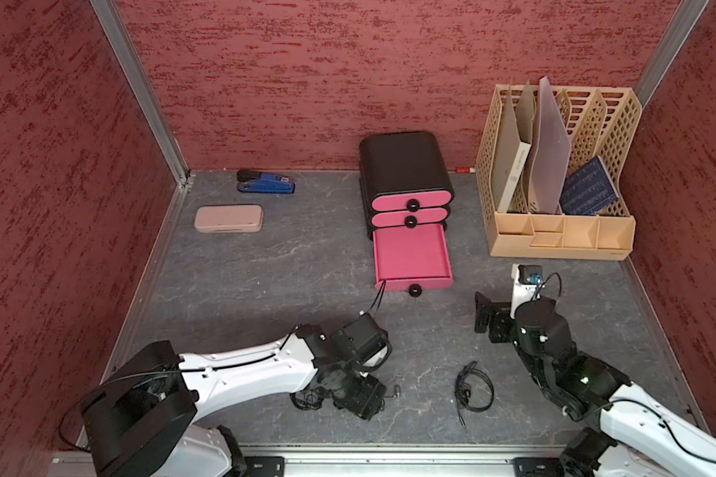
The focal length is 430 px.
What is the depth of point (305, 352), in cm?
58.6
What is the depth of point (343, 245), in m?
1.081
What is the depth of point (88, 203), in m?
0.863
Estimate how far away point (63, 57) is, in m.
0.791
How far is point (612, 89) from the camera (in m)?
1.055
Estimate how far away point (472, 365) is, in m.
0.884
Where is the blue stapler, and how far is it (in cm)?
(250, 182), 118.7 cm
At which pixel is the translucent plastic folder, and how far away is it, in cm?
(550, 157), 104.9 cm
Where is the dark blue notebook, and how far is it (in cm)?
(593, 190), 103.1 cm
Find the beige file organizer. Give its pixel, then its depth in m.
(549, 160), 1.040 m
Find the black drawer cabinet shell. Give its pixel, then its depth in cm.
(406, 161), 104.8 cm
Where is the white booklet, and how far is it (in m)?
(523, 150), 0.880 m
